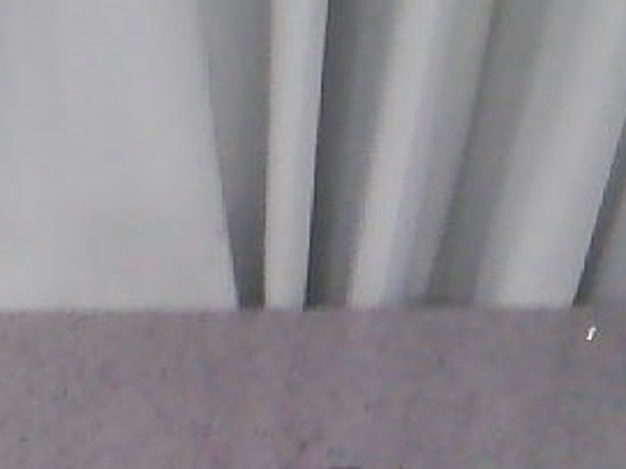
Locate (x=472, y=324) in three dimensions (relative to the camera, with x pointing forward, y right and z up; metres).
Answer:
(0.712, 0.097, -0.056)

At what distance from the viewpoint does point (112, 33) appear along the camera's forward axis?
58.9 cm

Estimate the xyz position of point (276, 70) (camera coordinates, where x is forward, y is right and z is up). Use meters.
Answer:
(0.626, -0.021, 0.089)

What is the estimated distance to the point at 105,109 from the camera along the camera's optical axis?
61.4 cm

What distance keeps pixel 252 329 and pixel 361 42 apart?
0.586 ft

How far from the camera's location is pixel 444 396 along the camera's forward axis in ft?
2.13

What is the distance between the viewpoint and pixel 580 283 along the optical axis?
30.56 inches

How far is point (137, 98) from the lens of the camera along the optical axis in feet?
2.01

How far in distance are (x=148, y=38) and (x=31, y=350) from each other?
0.635 ft

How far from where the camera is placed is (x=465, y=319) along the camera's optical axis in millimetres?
716

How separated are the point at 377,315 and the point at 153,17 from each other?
239mm

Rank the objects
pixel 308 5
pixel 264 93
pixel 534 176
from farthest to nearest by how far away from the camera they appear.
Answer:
pixel 534 176
pixel 264 93
pixel 308 5

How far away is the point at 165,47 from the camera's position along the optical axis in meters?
0.60

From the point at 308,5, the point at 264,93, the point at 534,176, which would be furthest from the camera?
the point at 534,176

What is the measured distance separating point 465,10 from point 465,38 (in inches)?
0.74

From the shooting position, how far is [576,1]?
2.113ft

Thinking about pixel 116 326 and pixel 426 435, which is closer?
pixel 426 435

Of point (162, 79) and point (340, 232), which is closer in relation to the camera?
point (162, 79)

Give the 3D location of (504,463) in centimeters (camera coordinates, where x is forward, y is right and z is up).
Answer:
(60.7, 9.9, -12.0)

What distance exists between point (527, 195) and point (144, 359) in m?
0.25

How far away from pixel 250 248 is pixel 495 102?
0.17 meters

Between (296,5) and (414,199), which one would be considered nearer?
(296,5)

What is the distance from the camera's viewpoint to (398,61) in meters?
0.65
